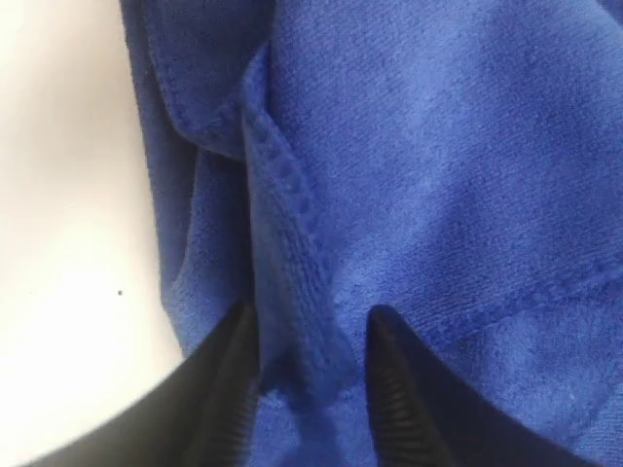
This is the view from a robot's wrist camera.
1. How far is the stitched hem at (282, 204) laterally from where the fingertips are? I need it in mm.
6 mm to the left
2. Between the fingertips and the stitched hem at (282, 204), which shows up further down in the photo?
the fingertips
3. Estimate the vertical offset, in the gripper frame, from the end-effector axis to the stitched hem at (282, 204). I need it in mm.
37 mm up
